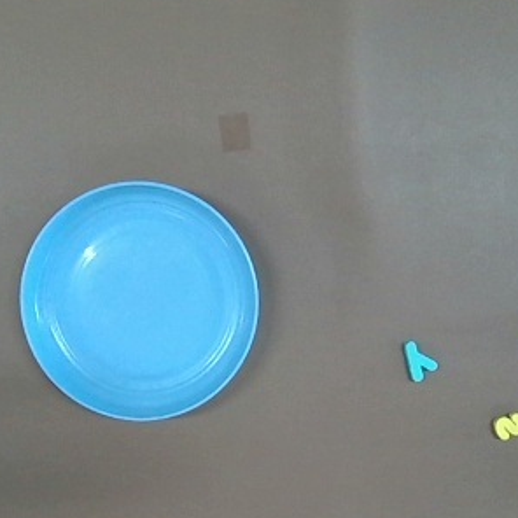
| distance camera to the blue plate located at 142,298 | 0.58 meters. |
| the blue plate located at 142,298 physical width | 0.20 meters. |
